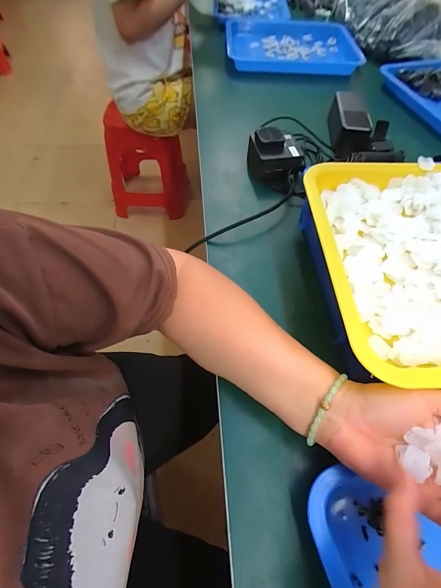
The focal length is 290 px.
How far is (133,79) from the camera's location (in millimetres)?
864

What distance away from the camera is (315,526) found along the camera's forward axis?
0.750ft

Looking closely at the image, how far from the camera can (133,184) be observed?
4.906 ft

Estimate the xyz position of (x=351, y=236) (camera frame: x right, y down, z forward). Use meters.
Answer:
(0.141, -0.062, 0.310)

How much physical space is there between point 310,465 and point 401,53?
950mm

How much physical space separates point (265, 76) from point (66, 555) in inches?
34.50

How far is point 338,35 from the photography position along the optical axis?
0.750 meters

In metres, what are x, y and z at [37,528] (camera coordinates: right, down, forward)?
(-0.133, 0.171, 0.209)

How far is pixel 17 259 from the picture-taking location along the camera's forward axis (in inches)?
7.32

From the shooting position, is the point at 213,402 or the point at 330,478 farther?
the point at 213,402

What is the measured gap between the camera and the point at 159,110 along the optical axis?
92.6cm

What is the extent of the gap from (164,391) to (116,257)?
0.413 meters

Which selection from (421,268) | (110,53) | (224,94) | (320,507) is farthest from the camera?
(110,53)

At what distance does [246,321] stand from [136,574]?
1.729 feet

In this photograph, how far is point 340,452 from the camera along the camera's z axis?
0.767ft

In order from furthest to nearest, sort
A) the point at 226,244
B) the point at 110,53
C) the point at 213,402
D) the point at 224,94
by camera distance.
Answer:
the point at 110,53
the point at 224,94
the point at 213,402
the point at 226,244

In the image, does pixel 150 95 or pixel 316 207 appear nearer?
pixel 316 207

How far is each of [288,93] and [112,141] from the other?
0.771 metres

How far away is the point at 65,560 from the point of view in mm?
219

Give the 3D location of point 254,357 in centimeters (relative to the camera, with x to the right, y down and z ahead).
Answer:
(3.1, 5.8, 26.1)

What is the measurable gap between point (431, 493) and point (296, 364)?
0.129m

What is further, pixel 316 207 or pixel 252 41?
pixel 252 41

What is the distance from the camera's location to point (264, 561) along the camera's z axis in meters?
0.237
